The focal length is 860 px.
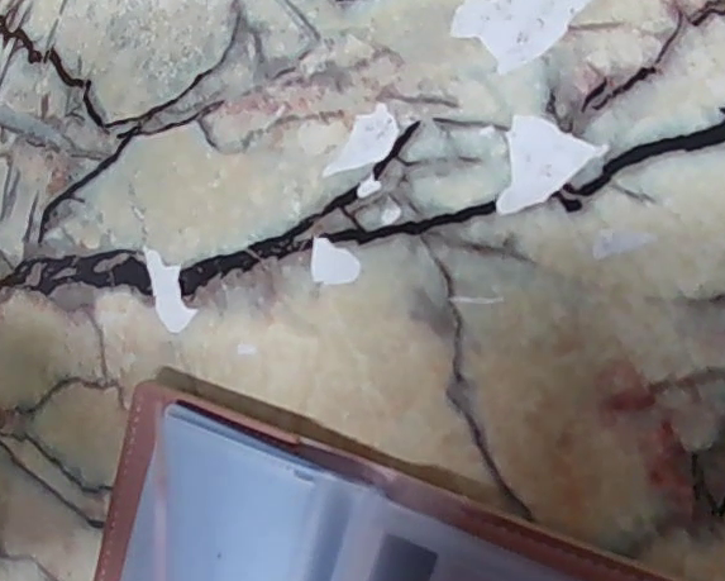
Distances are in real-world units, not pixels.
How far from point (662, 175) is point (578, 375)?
4.2 cm

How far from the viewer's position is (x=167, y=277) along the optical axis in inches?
9.17

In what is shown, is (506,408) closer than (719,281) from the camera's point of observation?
No

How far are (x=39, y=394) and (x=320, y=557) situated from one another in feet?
0.437

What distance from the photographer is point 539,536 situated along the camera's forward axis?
0.148m

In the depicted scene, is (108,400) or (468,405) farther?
(108,400)

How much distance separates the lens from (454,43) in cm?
19.1

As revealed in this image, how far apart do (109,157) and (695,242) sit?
18.6cm

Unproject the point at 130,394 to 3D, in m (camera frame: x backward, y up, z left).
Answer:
(-0.232, -0.029, 0.065)

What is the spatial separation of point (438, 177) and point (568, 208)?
0.033m

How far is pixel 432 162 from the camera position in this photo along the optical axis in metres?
0.188

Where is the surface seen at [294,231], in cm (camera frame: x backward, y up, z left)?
(-20.9, 1.5, 1.7)

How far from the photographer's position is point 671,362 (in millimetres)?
146

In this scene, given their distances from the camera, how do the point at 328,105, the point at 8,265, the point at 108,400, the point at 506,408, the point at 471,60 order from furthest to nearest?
the point at 8,265 → the point at 108,400 → the point at 328,105 → the point at 471,60 → the point at 506,408

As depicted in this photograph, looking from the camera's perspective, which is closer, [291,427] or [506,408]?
[506,408]

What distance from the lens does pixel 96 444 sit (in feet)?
0.778

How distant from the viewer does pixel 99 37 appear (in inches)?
11.13

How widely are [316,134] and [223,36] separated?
55 mm

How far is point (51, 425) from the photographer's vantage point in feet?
0.825

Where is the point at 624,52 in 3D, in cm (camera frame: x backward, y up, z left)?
(-16.4, 4.9, -5.6)

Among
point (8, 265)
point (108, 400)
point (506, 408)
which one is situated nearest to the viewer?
point (506, 408)

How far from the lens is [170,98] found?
249 millimetres

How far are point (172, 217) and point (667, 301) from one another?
143 mm
